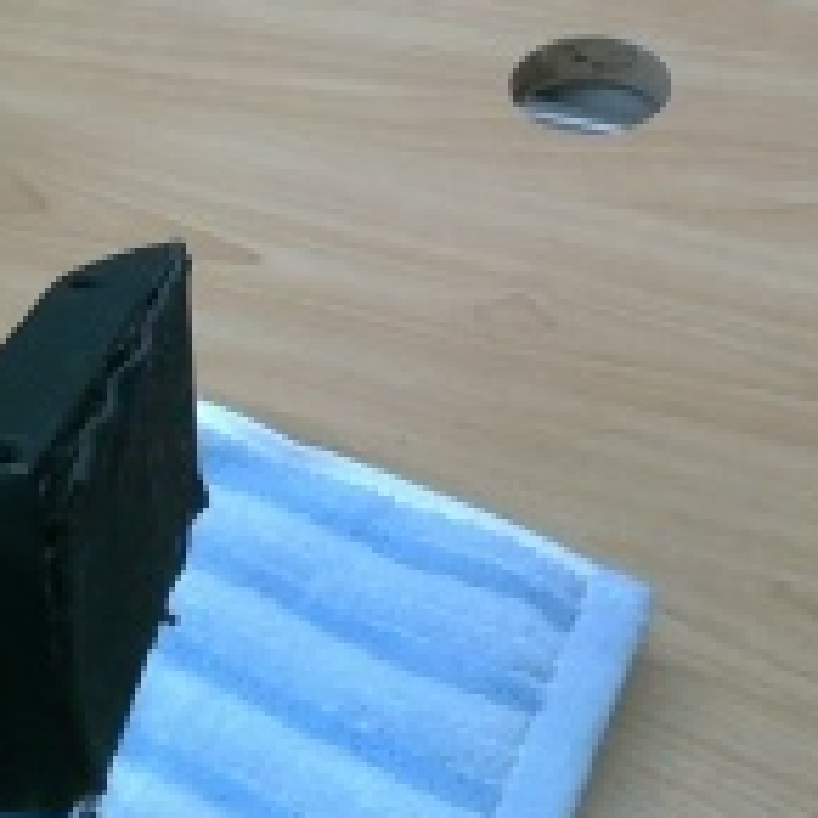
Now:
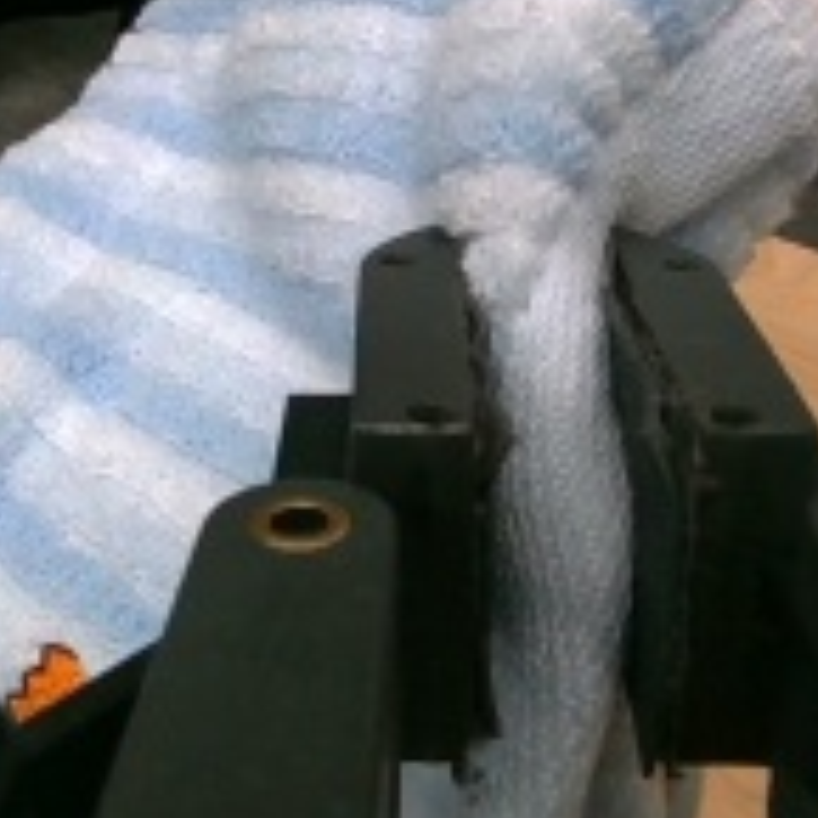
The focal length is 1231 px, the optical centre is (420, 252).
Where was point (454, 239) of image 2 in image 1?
out of view
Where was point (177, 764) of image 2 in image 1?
on the gripper
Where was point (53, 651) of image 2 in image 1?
out of view
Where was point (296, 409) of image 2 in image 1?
on the gripper
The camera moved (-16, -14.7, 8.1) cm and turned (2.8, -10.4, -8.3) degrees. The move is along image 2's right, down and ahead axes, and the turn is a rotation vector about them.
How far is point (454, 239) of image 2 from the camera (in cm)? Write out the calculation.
In image 1: out of view, so can't triangulate
Estimated depth ≈ 11.2 cm
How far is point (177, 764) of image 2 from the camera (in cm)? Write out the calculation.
In image 1: it moves with the camera, so can't triangulate
Estimated depth ≈ 5.2 cm
